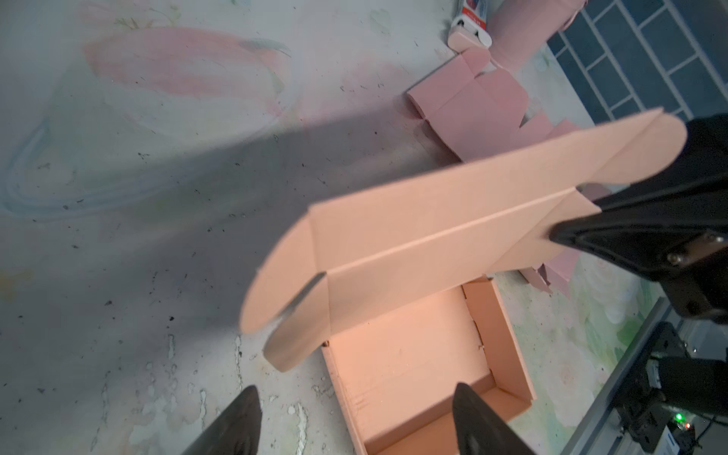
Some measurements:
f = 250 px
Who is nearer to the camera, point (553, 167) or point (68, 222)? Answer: point (553, 167)
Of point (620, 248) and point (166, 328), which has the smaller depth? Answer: point (620, 248)
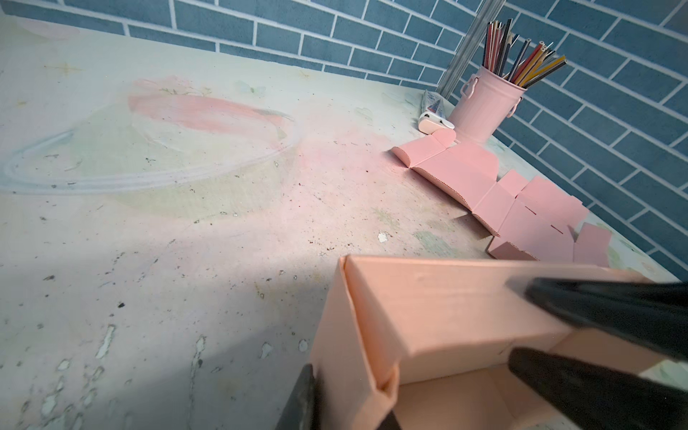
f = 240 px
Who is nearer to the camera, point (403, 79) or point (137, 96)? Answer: point (137, 96)
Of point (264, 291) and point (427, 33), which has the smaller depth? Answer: point (264, 291)
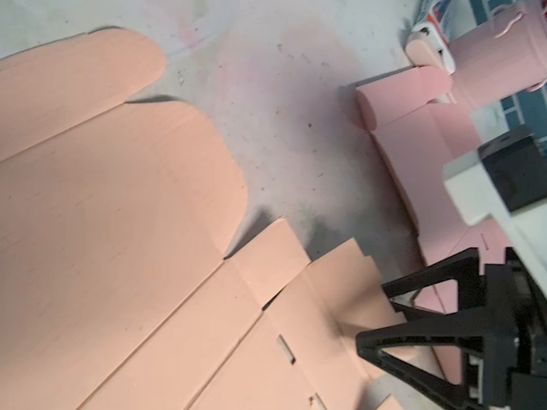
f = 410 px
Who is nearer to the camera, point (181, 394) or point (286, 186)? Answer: point (181, 394)
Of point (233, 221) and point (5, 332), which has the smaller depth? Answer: point (5, 332)
